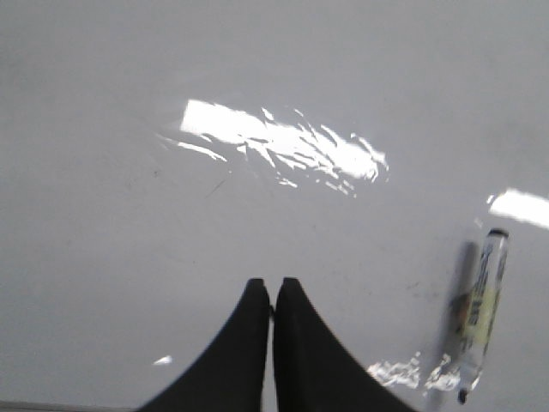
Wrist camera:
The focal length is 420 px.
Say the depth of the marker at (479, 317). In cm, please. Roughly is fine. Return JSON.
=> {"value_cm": 30}
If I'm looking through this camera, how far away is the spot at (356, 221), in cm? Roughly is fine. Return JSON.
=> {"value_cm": 29}
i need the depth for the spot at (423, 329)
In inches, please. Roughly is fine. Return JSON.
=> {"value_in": 11}
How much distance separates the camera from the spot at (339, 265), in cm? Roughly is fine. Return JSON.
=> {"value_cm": 28}
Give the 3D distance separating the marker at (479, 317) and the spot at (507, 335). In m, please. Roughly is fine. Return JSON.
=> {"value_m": 0.04}
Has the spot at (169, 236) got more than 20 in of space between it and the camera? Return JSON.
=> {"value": false}
